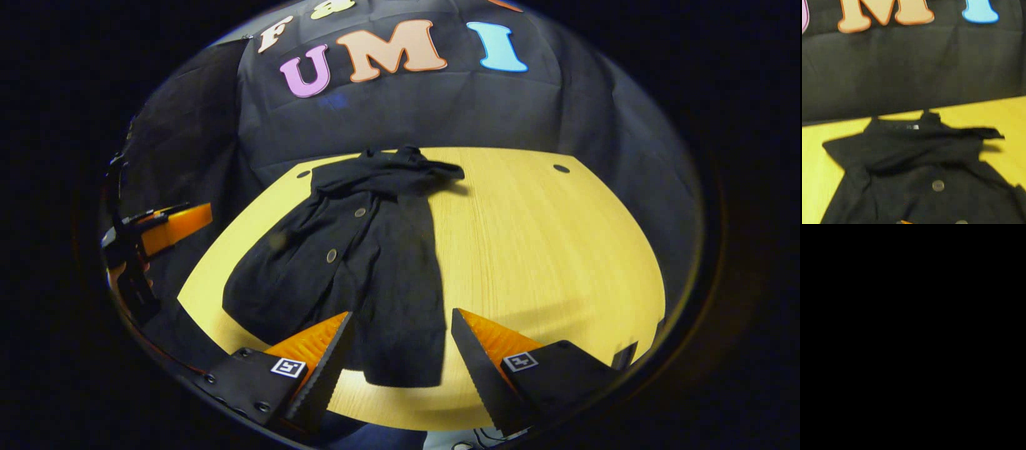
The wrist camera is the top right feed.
Estimate the distance between the camera and the point at (974, 138). [centimeters] -> 39.7 cm
Compare the point at (938, 188) with the point at (854, 114): which one is closer to the camera? -> the point at (938, 188)
I'm wondering how far the black buttoned garment at (920, 204) is from the point at (980, 67). [centimeters] -> 65.8 cm
Is the black buttoned garment at (920, 204) out past 70 cm from the camera? Yes or no? -> no
